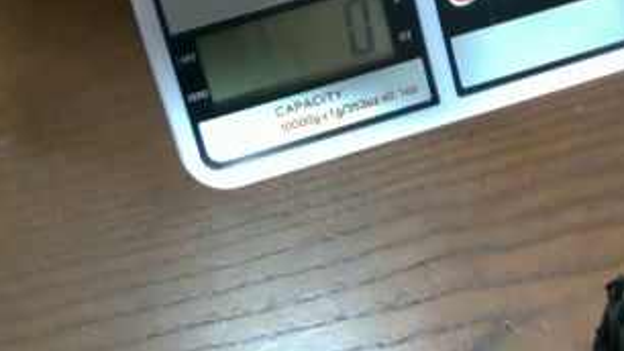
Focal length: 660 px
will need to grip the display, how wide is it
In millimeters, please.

20

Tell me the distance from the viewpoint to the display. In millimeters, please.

180

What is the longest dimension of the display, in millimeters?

52

